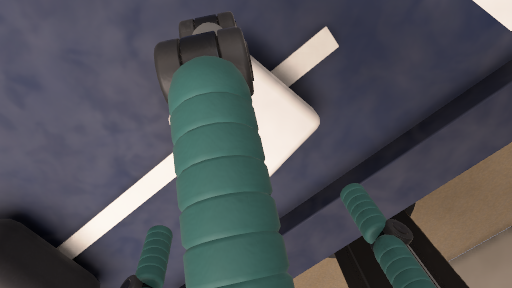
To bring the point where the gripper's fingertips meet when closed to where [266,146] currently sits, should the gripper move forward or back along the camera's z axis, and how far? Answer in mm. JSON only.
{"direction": "forward", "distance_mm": 70}

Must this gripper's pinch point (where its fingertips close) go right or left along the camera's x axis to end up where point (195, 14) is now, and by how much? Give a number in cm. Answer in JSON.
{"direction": "left", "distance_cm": 3.9}

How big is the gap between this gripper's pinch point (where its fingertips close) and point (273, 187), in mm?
132

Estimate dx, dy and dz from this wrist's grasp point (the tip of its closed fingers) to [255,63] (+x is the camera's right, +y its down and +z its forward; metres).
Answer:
(0.006, -0.071, 0.044)

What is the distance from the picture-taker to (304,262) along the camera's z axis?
0.319 meters

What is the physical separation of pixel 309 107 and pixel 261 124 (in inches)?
1.63

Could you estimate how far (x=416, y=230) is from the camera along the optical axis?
839 mm

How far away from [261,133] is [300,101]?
0.129ft

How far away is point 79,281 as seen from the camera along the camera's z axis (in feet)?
0.974

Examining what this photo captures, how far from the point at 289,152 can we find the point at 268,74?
0.067 m

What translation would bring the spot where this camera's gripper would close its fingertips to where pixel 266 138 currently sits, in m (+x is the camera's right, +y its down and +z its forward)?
(0.015, -0.017, 0.067)

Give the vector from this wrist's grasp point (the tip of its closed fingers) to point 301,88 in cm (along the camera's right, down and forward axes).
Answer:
(4.5, -6.0, 8.2)

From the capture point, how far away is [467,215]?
1398mm

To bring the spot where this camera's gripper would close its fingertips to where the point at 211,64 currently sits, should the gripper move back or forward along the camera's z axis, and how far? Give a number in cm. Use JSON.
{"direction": "back", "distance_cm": 12.2}

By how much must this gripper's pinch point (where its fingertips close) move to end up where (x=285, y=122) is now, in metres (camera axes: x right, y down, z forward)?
(0.029, -0.030, 0.062)

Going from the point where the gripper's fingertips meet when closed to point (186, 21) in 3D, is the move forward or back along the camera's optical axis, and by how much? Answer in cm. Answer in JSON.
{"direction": "back", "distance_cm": 7.9}

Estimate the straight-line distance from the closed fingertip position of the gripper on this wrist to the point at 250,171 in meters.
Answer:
0.129

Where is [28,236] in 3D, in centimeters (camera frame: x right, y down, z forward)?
(-20.8, 8.5, 27.6)

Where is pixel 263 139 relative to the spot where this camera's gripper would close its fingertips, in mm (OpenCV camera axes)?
(12, -16, 67)

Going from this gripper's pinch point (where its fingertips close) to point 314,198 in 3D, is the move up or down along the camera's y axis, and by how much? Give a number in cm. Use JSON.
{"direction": "down", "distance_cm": 4.2}
